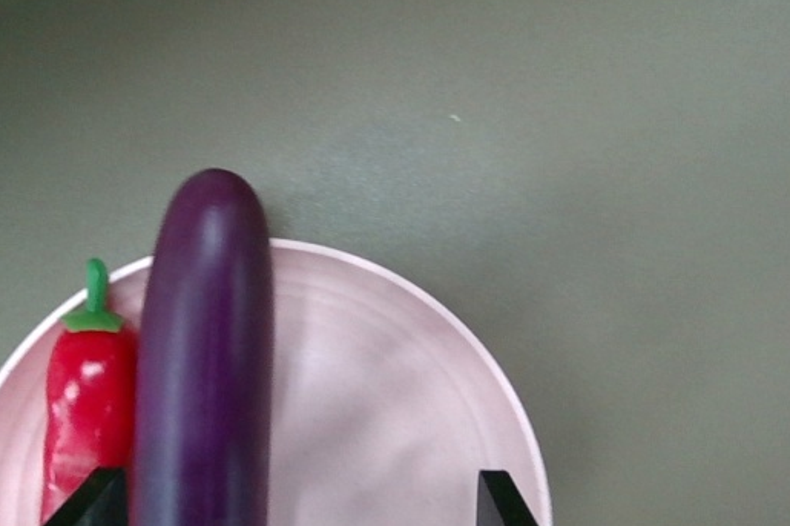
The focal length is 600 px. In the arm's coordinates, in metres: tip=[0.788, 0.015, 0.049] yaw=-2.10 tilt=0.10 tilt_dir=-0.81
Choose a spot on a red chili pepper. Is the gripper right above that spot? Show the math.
Red chili pepper: pixel (89, 405)
Going straight down, the gripper lands at: (310, 431)
Gap right in the image ≈ -0.066 m
Gap up in the image ≈ 0.018 m
Image right, in the arm's axes = (cos(yaw), sin(yaw)) = (cos(-2.10), sin(-2.10)) = (-0.505, -0.863)
Image up, in the arm's axes = (-sin(yaw), cos(yaw)) = (0.863, -0.505)
Move = gap right · image right + gap up · image up = -0.066 · (-0.505, -0.863) + 0.018 · (0.863, -0.505) = (0.049, 0.048) m
Target = tip + move = (0.788, 0.015) + (0.049, 0.048) = (0.837, 0.063) m
Length of the move = √(0.049² + 0.048²) = 0.069 m
Lined up (within 0.02 m)? 0.069 ≥ 0.02, so no
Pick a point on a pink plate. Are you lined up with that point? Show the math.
Pink plate: pixel (368, 434)
Going straight down, the gripper lands at: (310, 431)
Gap right in the image ≈ 0.021 m
Gap up in the image ≈ -0.002 m
Image right, in the arm's axes = (cos(yaw), sin(yaw)) = (cos(-2.10), sin(-2.10)) = (-0.505, -0.863)
Image up, in the arm's axes = (-sin(yaw), cos(yaw)) = (0.863, -0.505)
Move = gap right · image right + gap up · image up = 0.021 · (-0.505, -0.863) + (-0.002) · (0.863, -0.505) = (-0.012, -0.017) m
Target = tip + move = (0.788, 0.015) + (-0.012, -0.017) = (0.776, -0.002) m
Length of the move = √((-0.012)² + (-0.017)²) = 0.021 m
Lined up (within 0.02 m)? 0.021 ≥ 0.02, so no
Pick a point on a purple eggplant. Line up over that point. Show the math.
Purple eggplant: pixel (204, 405)
Going straight down, the gripper lands at: (310, 431)
Gap right in the image ≈ -0.027 m
Gap up in the image ≈ 0.021 m
Image right, in the arm's axes = (cos(yaw), sin(yaw)) = (cos(-2.10), sin(-2.10)) = (-0.505, -0.863)
Image up, in the arm's axes = (-sin(yaw), cos(yaw)) = (0.863, -0.505)
Move = gap right · image right + gap up · image up = -0.027 · (-0.505, -0.863) + 0.021 · (0.863, -0.505) = (0.032, 0.013) m
Target = tip + move = (0.788, 0.015) + (0.032, 0.013) = (0.820, 0.028) m
Length of the move = √(0.032² + 0.013²) = 0.035 m
Lined up to begin with (within 0.02 m)? 0.035 ≥ 0.02, so no
